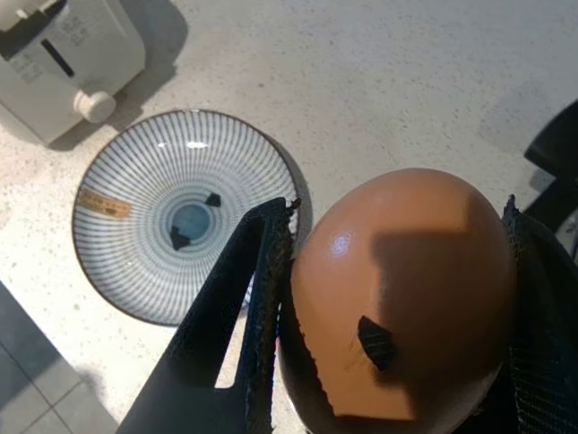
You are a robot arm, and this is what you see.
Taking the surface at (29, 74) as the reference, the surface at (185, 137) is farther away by 3 in.
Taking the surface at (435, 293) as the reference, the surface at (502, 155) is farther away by 16 in.
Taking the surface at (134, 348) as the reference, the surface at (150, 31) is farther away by 3 in.
